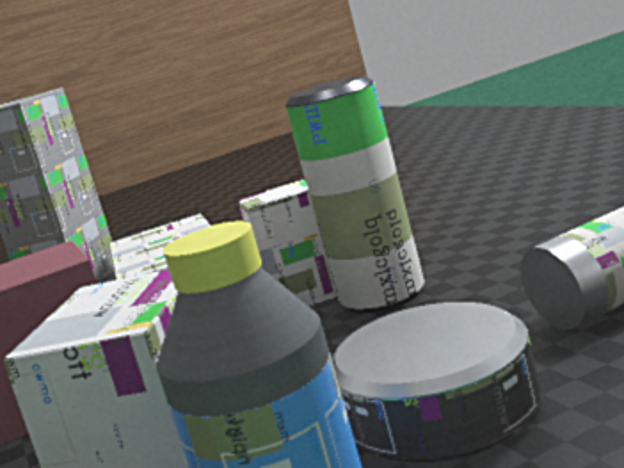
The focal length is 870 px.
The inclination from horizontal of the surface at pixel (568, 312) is 90 deg.
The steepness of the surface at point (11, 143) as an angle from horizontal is 90 deg.
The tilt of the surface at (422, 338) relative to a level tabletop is 0 deg.
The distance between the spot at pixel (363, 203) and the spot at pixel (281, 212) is 65 mm.
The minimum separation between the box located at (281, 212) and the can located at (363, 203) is 4 mm.
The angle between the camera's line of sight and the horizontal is 15 deg.
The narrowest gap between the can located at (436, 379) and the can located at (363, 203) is 89 mm.
